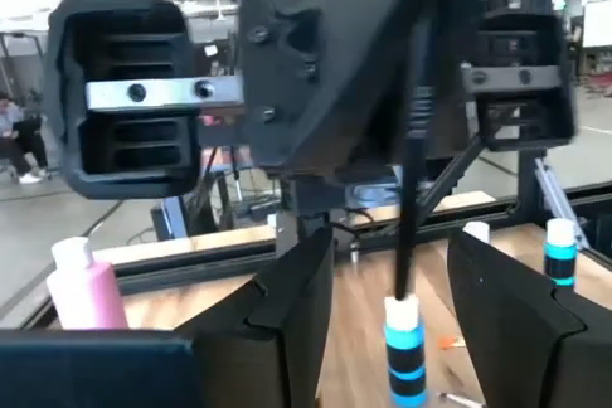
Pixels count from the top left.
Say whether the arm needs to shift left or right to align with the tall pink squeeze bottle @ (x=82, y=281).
Left
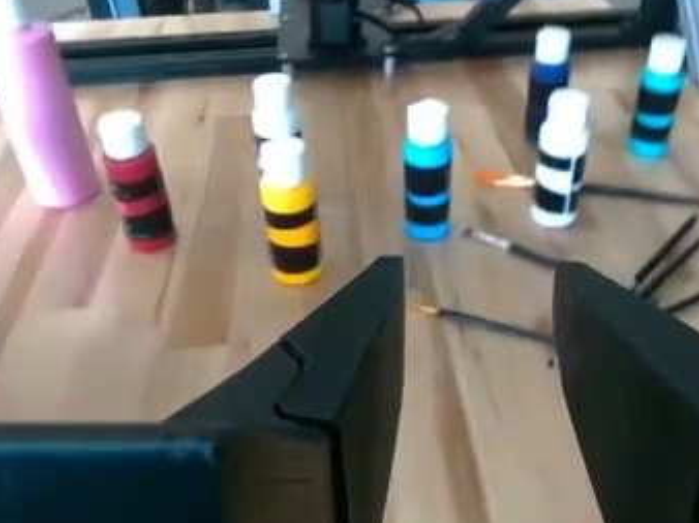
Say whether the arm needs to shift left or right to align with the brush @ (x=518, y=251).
Right
